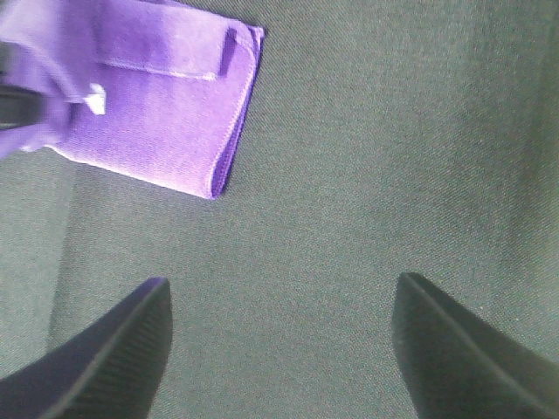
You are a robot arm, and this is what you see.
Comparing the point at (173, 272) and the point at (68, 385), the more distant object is the point at (173, 272).
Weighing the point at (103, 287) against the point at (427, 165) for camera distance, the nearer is the point at (427, 165).
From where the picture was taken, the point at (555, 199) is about 29.3 cm away.
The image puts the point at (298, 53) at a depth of 32.0 cm.
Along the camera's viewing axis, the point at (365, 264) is 32.2 cm out.
